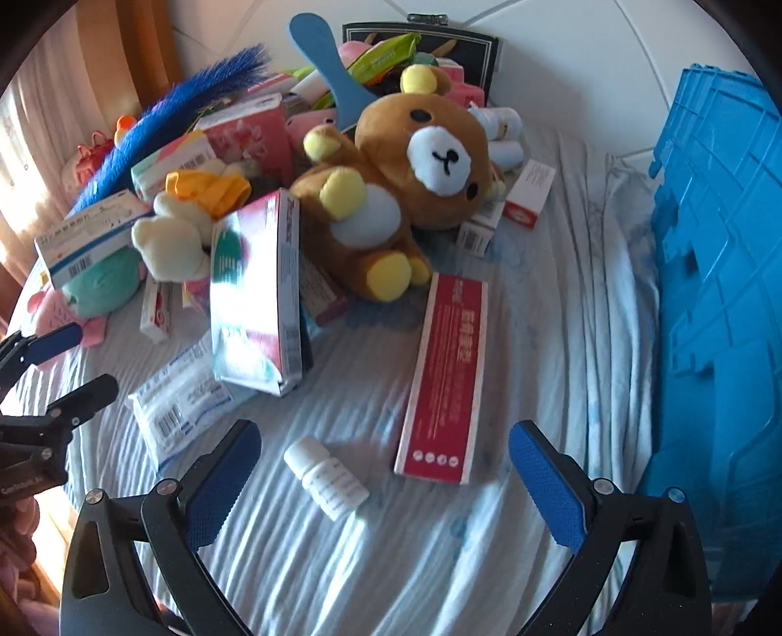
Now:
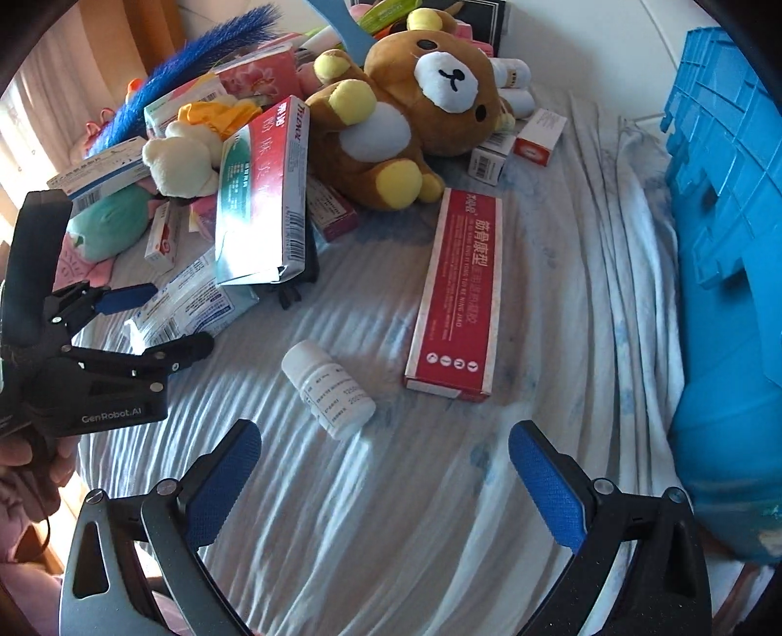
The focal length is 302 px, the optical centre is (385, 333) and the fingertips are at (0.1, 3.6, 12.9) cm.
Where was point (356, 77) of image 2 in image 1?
[347, 158]
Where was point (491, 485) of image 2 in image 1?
[468, 552]
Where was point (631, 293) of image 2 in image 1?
[607, 369]
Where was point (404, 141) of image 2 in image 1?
[395, 225]
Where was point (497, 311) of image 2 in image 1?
[478, 406]
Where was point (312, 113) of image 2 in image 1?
[302, 205]
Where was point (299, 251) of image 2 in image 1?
[296, 364]
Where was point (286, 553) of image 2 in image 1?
[295, 607]
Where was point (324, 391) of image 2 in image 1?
[324, 485]
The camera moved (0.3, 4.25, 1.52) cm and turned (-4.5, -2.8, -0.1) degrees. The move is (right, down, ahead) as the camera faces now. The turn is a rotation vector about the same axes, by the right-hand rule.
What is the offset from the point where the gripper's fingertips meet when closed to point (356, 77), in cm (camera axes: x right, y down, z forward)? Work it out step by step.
Match in image 1: (347, 158)
Lens distortion: too large to triangulate
Depth by eye: about 14.7 cm
Right of the camera: about -1.9 cm
Down from the camera: about -17.2 cm
Offset = (right, down, depth) - fingertips = (-1.9, -17.2, 14.7) - (0.1, 3.6, 12.9) = (-2.0, -20.8, 1.8) cm
Would the fingertips close on that exact spot? no
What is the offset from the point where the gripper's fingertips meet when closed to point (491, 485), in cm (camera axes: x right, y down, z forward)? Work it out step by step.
Match in image 1: (468, 552)
Lens distortion: too large to triangulate
Depth by eye: about 13.4 cm
Right of the camera: about 5.4 cm
Down from the camera: about 7.8 cm
Offset = (right, down, depth) - fingertips = (5.4, 7.8, 13.4) - (0.1, 3.6, 12.9) = (5.3, 4.2, 0.5) cm
Would the fingertips close on that exact spot? no
